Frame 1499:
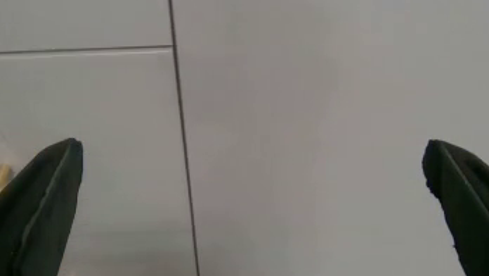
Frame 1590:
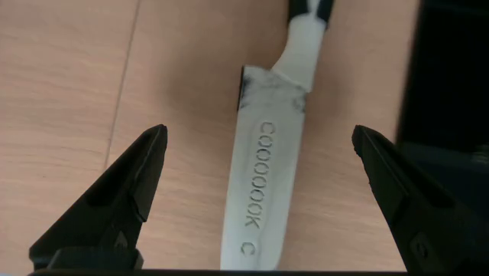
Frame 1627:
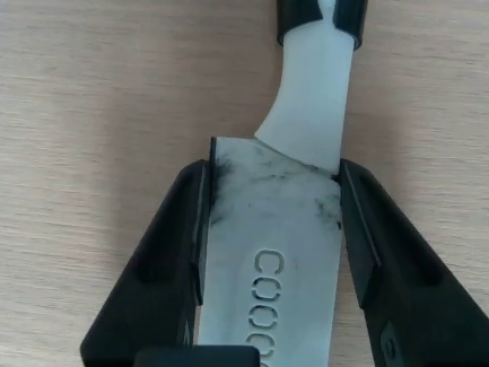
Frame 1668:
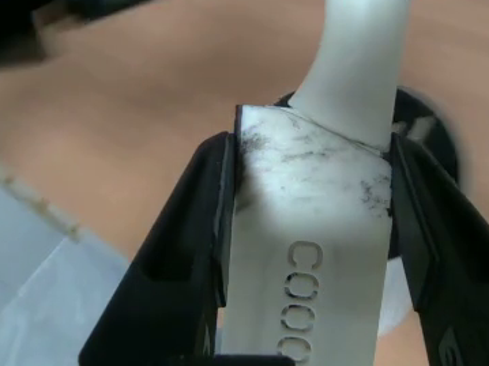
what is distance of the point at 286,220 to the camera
11.9 cm
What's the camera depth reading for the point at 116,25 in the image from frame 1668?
78.9 cm
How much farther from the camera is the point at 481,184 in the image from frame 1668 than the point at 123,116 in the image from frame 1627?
36.1 cm
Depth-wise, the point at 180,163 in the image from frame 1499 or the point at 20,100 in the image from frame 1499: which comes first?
the point at 20,100 in the image from frame 1499
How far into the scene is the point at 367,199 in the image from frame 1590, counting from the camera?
19.3 cm
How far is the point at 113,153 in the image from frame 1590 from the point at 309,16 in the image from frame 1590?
17.0 cm
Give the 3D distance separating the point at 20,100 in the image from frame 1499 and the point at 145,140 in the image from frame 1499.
11.0 cm
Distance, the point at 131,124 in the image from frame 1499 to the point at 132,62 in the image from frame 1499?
7.1 cm
